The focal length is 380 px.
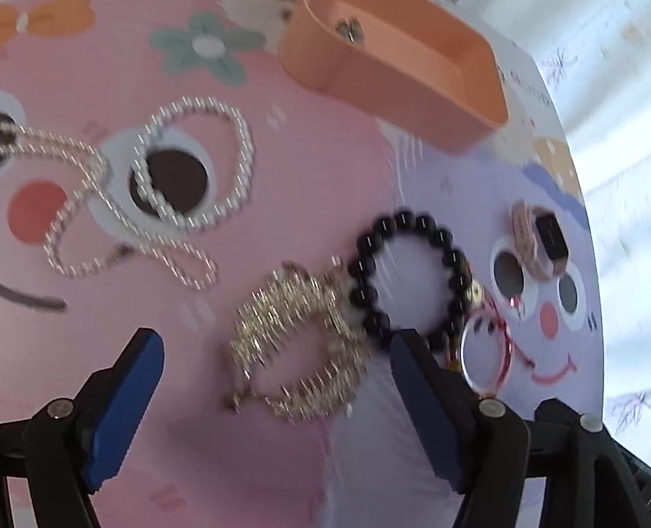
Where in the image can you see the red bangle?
[486,357]

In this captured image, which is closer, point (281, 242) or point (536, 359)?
point (281, 242)

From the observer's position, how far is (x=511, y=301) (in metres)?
0.264

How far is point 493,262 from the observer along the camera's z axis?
0.870 ft

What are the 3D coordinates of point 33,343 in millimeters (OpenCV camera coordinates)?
(-129, 40, 128)

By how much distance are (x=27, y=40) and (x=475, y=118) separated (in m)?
0.310

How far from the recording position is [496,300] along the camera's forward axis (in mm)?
256

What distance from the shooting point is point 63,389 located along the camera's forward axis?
130 millimetres

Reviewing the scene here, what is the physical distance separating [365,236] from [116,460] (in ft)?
0.544

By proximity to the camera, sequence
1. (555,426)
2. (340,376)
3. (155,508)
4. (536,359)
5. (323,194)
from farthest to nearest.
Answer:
(536,359), (323,194), (340,376), (155,508), (555,426)

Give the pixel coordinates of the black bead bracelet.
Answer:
(410, 272)

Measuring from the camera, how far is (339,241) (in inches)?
8.27

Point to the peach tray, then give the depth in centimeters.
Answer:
(410,84), 21.4 centimeters

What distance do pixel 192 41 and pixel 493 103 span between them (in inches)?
9.36

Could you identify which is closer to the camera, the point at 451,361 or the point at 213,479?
the point at 213,479

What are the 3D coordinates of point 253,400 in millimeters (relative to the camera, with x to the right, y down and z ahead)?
(-33, 66, 168)

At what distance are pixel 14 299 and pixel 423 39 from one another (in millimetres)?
376

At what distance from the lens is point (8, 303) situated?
0.126m

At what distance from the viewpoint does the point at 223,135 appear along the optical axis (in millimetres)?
195

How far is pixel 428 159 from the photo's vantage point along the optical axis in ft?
0.858
